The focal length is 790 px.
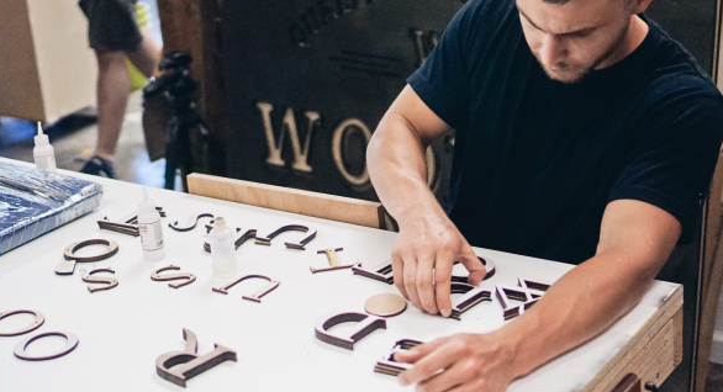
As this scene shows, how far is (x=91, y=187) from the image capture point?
172 cm

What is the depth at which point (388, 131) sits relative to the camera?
5.52 feet

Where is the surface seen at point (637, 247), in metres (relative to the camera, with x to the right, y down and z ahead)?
(0.44, 0.08, 1.25)

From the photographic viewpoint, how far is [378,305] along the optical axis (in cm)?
128

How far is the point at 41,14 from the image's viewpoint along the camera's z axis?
3.38 metres

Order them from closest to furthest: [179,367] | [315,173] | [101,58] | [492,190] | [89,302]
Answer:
[179,367] < [89,302] < [492,190] < [315,173] < [101,58]

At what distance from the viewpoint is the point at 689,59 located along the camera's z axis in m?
1.44

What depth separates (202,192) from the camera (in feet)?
5.83

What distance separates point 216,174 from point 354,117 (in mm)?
737

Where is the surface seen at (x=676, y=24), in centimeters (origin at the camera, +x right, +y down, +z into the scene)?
(78, -42, 192)

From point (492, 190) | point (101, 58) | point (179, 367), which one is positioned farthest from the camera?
point (101, 58)

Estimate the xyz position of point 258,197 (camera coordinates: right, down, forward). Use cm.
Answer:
(-22, 0, 170)

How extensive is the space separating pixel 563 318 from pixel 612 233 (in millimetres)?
246

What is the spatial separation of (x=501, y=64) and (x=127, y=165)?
2.36 meters

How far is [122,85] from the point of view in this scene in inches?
134

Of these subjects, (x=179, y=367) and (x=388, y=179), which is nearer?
(x=179, y=367)

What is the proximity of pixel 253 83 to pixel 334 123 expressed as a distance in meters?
0.37

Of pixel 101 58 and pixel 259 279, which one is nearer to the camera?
pixel 259 279

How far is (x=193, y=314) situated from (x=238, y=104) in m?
1.75

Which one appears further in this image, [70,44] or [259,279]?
[70,44]

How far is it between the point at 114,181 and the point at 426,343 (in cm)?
105

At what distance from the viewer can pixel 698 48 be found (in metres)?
1.90

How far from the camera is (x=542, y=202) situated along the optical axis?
1.58m
